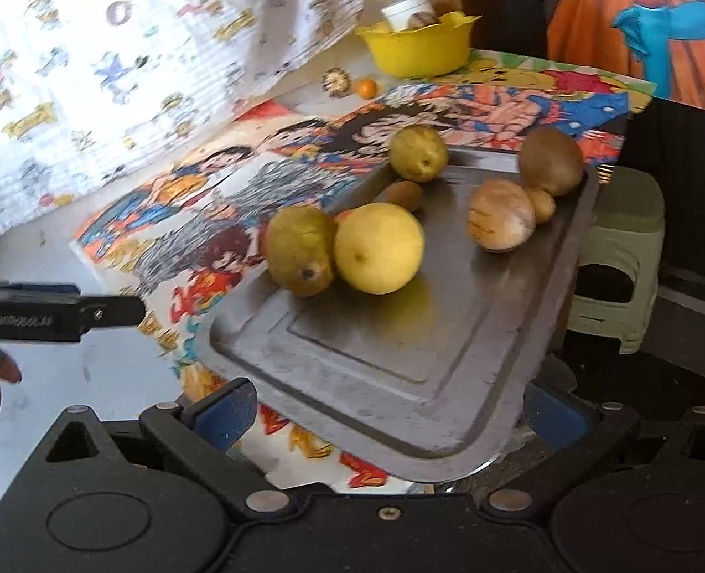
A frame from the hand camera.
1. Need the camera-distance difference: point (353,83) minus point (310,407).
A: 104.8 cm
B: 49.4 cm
B: 49.4 cm
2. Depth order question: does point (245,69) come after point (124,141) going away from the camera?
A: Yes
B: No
A: Yes
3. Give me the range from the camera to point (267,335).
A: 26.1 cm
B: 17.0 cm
A: 26.1 cm
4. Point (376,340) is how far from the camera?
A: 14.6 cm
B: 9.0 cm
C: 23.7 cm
C: 23.7 cm
